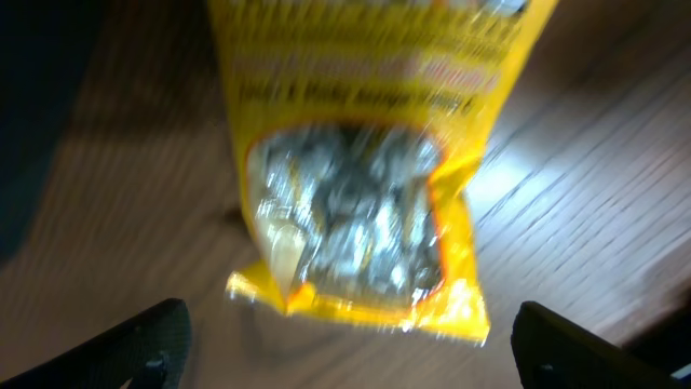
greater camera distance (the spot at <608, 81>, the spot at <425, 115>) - the spot at <608, 81>
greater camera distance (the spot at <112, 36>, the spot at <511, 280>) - the spot at <511, 280>
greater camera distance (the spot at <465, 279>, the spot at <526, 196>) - the spot at <526, 196>
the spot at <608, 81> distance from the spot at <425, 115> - 8.4 cm
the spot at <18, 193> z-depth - 15.6 cm
